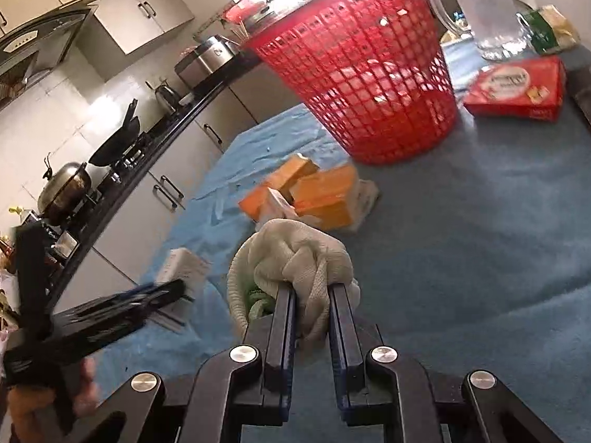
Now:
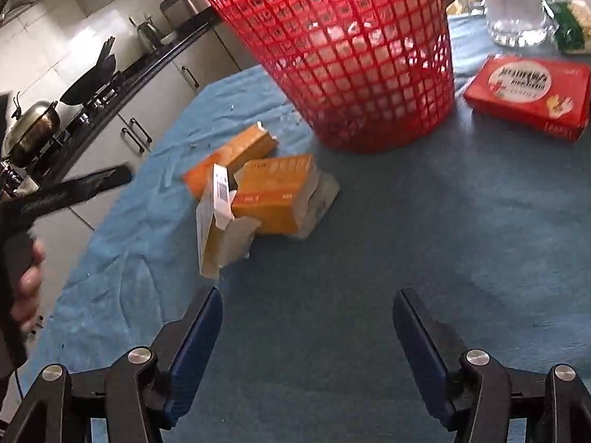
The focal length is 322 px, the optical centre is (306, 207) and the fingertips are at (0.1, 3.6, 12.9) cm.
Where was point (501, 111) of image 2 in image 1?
[494, 109]
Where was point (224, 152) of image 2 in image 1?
[273, 180]
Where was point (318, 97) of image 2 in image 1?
[351, 120]
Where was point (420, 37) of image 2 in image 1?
[422, 63]
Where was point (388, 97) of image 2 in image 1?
[406, 115]
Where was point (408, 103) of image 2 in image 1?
[422, 118]
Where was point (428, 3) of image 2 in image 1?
[424, 33]
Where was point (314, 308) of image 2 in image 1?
[375, 277]
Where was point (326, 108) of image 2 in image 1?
[358, 128]
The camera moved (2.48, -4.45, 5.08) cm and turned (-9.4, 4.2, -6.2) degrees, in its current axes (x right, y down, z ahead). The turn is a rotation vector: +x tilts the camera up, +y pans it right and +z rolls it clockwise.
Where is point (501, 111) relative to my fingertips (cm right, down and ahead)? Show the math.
Match in image 1: (494, 109)
Lens distortion: large, but it mostly cancels out here
Without the rotation = (494, 109) rotated by (9.4, -4.2, 6.2) degrees = (486, 74)
Parallax in y = 74 - 111 = -37 px
Pixels from centre = 74 - 207 = -133 px
Depth = (focal length × move down - pixels from centre × move ahead) / parallax = (322 × (-4.45) - (-133) × 5.08) / (-37) = (-1432.9 - (-675.64)) / (-37) = -757.26 / (-37) = 20.5 cm
Right of the camera ≈ 14.8 cm
Down from the camera ≈ -7.3 cm
Offset = (right, down, depth) - fingertips = (14.8, -7.3, 20.5) - (0.1, 3.6, 12.9) = (14.7, -10.9, 7.6) cm
Between the fingers? no
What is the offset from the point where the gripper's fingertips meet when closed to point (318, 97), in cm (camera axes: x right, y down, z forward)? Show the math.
Match in image 1: (351, 120)
Lens distortion: small
Without the rotation = (351, 120) rotated by (9.4, -4.2, 6.2) degrees = (342, 66)
Parallax in y = 66 - 97 = -31 px
Pixels from centre = 66 - 207 = -141 px
Depth = (focal length × move down - pixels from centre × move ahead) / parallax = (322 × (-4.45) - (-141) × 5.08) / (-31) = (-1432.9 - (-716.28)) / (-31) = -716.62 / (-31) = 23.1 cm
Right of the camera ≈ 0.9 cm
Down from the camera ≈ -8.2 cm
Offset = (right, down, depth) - fingertips = (0.9, -8.2, 23.1) - (0.1, 3.6, 12.9) = (0.8, -11.8, 10.2) cm
Between the fingers? no
